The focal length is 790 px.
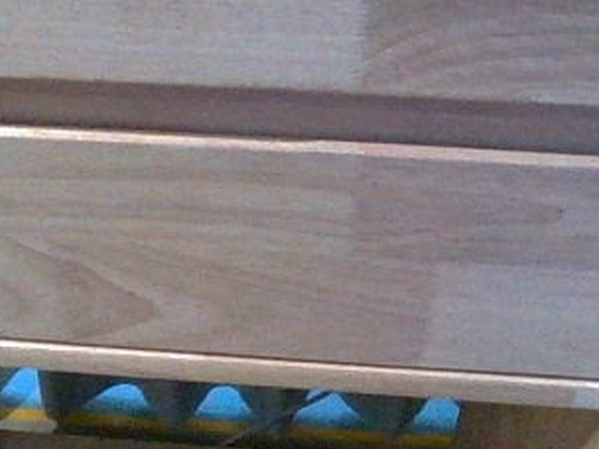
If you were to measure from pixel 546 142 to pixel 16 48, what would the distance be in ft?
0.849

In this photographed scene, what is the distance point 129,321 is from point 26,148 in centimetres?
11.4

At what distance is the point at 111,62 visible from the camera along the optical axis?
374 mm

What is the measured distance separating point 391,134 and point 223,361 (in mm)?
161

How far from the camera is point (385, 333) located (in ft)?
1.450

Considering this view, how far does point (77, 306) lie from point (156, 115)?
4.87 inches

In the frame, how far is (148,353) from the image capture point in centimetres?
45.2

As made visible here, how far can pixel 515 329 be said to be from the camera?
0.439 m

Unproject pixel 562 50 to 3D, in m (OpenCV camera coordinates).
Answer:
(0.117, -0.077, 0.369)

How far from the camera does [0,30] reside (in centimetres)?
36.7

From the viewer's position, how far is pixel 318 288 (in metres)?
0.429

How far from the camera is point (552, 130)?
15.47 inches

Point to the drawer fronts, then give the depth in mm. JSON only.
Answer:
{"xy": [160, 235], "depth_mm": 416}

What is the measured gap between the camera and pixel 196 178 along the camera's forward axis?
400mm

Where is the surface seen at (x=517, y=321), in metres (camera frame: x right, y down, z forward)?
(0.118, 0.054, 0.437)
